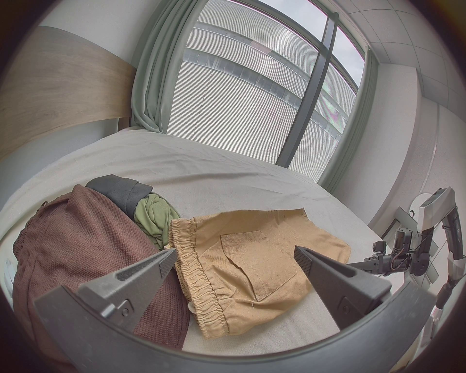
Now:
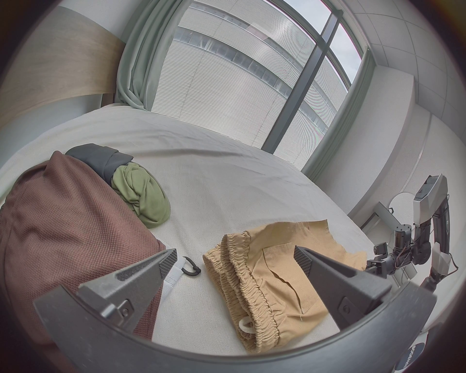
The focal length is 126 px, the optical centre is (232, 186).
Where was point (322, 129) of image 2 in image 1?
[335, 136]
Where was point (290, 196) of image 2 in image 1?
[308, 214]
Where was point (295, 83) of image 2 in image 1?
[304, 93]
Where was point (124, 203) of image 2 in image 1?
[146, 236]
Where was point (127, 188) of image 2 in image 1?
[149, 222]
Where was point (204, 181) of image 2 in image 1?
[222, 207]
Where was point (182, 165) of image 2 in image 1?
[200, 191]
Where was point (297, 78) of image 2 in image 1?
[305, 88]
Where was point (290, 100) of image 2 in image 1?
[301, 110]
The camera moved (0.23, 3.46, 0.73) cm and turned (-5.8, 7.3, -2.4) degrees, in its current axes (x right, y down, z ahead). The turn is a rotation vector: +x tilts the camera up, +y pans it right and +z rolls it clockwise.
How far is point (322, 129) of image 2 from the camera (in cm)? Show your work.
In image 1: (335, 136)
Lens distortion: too large to triangulate
Depth by eye ≈ 145.5 cm
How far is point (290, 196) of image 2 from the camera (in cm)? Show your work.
In image 1: (308, 214)
Lens distortion: too large to triangulate
Depth by eye ≈ 53.6 cm
